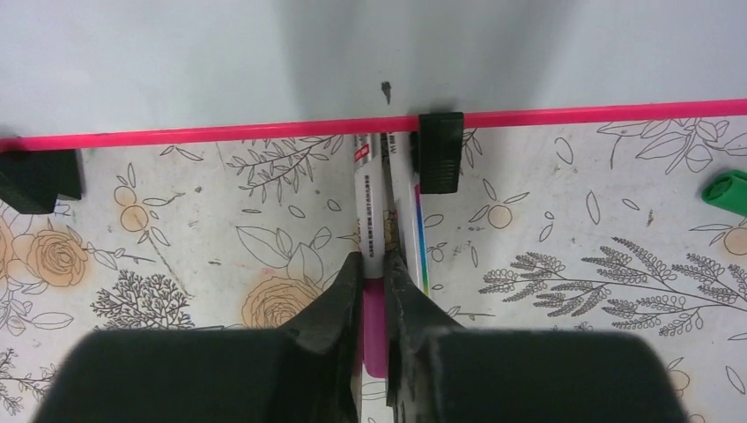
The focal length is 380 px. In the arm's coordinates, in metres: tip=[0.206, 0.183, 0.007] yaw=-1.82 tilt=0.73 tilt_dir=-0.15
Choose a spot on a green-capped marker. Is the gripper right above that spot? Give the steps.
Green-capped marker: at (724, 193)
Going straight down, the gripper lands at: (376, 259)
Gap right in the picture ≈ 0.121 m
Gap up in the picture ≈ 0.027 m
Picture right, in the arm's axes = (cos(yaw), sin(yaw)) = (cos(-1.82), sin(-1.82)) = (-0.247, -0.969)
Picture up, in the arm's axes = (-sin(yaw), cos(yaw)) = (0.969, -0.247)
Move = gap right · picture right + gap up · picture up = 0.121 · (-0.247, -0.969) + 0.027 · (0.969, -0.247) = (-0.004, -0.124) m
Goal = tip + move = (0.206, 0.183) + (-0.004, -0.124) = (0.202, 0.059) m
Length of the move = √((-0.004)² + (-0.124)²) = 0.124 m
Lined up (within 0.02 m)? 0.124 ≥ 0.02, so no
